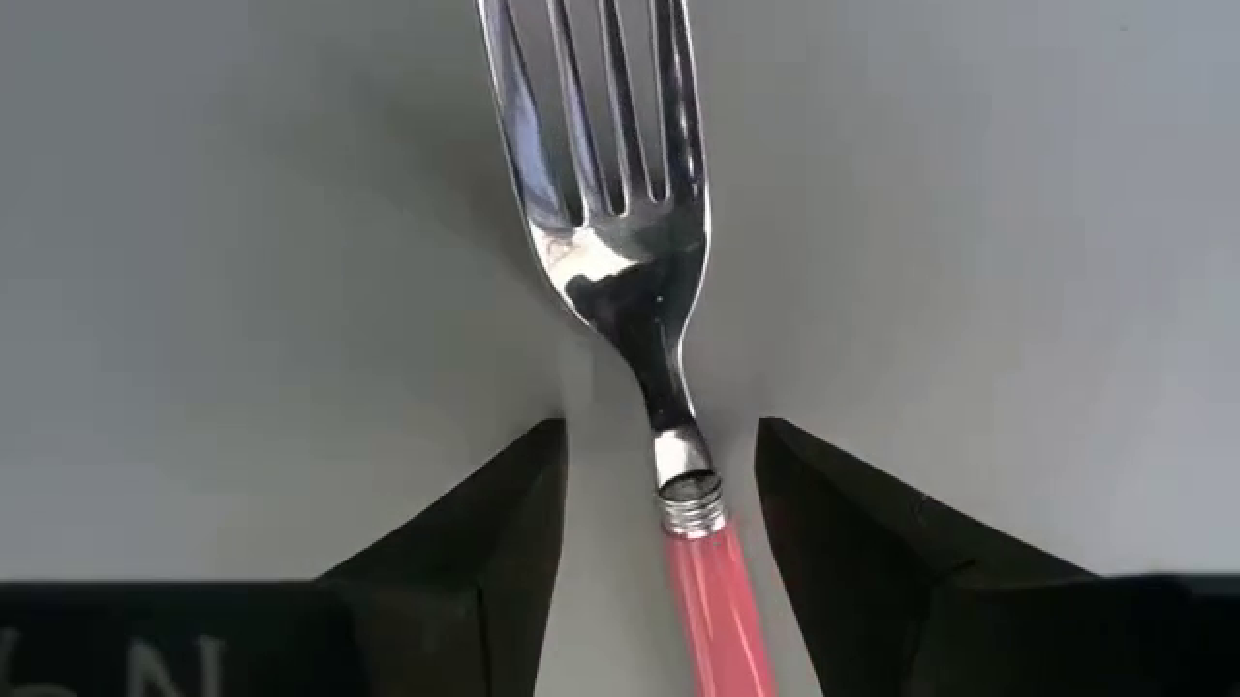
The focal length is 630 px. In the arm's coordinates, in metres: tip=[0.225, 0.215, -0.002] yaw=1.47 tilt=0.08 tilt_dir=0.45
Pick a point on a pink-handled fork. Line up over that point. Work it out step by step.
Pink-handled fork: pixel (650, 291)
Spot straight below the gripper: (676, 447)
Error right in the image ≈ -0.006 m
Error up in the image ≈ 0.031 m
Image right, in the arm's axes = (cos(yaw), sin(yaw)) = (cos(1.47), sin(1.47)) = (0.101, 0.995)
Image up, in the arm's axes = (-sin(yaw), cos(yaw)) = (-0.995, 0.101)
Move = error right × image right + error up × image up = -0.006 × (0.101, 0.995) + 0.031 × (-0.995, 0.101) = (-0.031, -0.003) m
Goal = tip + move = (0.225, 0.215) + (-0.031, -0.003) = (0.194, 0.212) m
Length of the move = √((-0.031)² + (-0.003)²) = 0.031 m
Lined up before moving (within 0.02 m)? 0.031 ≥ 0.02, so no
